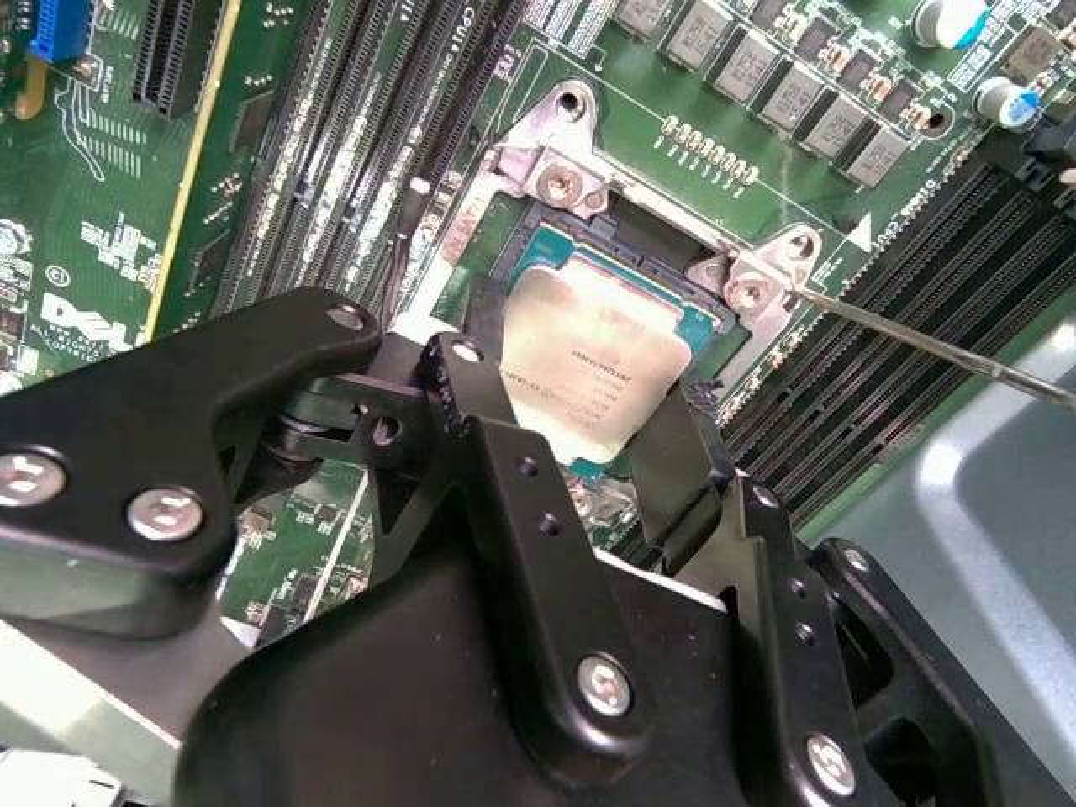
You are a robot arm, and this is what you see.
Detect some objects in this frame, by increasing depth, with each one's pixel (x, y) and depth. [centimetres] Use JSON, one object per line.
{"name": "cylindrical capacitor", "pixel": [1006, 103], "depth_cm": 11.6}
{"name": "black memory slot", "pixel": [432, 76], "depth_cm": 12.3}
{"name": "black memory slot", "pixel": [355, 86], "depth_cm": 12.4}
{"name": "metal CPU socket bracket", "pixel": [552, 157], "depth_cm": 12.7}
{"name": "green motherboard", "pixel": [167, 167], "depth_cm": 13.4}
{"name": "black memory slot", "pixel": [986, 256], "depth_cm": 13.7}
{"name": "black memory slot", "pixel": [247, 264], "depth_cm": 14.2}

